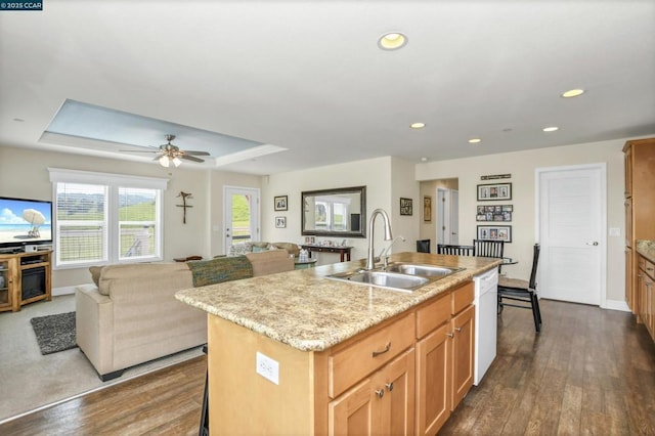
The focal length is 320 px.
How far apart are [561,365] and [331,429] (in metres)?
2.65

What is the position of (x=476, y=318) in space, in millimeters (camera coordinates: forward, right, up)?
(2217, 1041, -704)

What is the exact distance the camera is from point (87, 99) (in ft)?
9.34

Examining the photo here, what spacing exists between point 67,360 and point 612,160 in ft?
22.0

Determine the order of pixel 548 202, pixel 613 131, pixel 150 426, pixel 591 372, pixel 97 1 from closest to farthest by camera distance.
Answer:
pixel 97 1, pixel 150 426, pixel 591 372, pixel 613 131, pixel 548 202

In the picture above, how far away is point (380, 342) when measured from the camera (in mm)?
1258

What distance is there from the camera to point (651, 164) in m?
3.61

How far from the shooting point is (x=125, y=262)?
595 centimetres

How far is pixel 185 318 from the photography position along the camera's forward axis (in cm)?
286

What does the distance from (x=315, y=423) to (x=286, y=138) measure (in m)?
3.76

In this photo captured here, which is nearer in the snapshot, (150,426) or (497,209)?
(150,426)

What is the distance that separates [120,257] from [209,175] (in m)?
2.37

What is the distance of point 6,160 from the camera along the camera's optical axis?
4781 millimetres

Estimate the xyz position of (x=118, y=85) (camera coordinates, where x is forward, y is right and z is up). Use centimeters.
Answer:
(256, -169, 107)

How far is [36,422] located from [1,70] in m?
2.42

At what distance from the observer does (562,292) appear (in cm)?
485

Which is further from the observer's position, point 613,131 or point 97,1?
point 613,131

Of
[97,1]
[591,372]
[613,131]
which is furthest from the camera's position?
[613,131]

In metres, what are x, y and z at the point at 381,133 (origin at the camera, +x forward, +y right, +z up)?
(4.03, 0.68, 1.07)

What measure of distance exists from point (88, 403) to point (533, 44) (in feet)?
12.2

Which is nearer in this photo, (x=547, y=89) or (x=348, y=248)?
(x=547, y=89)

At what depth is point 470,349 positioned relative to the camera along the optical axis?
7.04 ft

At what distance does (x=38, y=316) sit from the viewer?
13.1 ft
